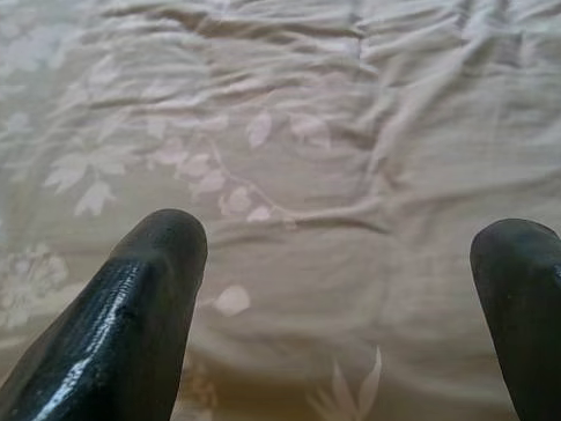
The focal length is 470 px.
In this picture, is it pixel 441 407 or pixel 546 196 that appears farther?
pixel 546 196

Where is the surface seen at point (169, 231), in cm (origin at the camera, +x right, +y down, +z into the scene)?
(-2.1, 0.4, 9.0)

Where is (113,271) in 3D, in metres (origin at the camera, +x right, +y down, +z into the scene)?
(-0.026, 0.009, 0.072)

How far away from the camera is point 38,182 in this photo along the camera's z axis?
379mm

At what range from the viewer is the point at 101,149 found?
0.39 m

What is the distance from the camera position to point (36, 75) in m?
0.45

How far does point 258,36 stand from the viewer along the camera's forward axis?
0.44 metres

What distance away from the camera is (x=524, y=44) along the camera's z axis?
39.3cm

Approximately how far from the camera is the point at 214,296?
1.015 ft

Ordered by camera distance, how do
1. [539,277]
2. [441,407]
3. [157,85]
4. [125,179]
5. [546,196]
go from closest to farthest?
[539,277] < [441,407] < [546,196] < [125,179] < [157,85]

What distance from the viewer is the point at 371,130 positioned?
0.37m

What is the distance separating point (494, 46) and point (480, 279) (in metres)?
0.37

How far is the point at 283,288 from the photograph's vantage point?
30.6cm

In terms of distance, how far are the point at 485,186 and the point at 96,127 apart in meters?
0.32

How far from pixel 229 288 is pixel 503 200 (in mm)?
200

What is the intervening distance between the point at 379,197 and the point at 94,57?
30.7 centimetres

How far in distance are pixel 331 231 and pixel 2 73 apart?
1.160 ft

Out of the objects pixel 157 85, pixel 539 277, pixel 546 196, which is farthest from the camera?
pixel 157 85

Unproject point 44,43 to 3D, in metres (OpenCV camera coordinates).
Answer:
(-0.233, -0.165, 0.470)

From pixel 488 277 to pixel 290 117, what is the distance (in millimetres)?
308

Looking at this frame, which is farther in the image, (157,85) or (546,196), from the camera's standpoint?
(157,85)

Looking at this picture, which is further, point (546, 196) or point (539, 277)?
point (546, 196)

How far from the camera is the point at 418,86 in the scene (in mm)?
384
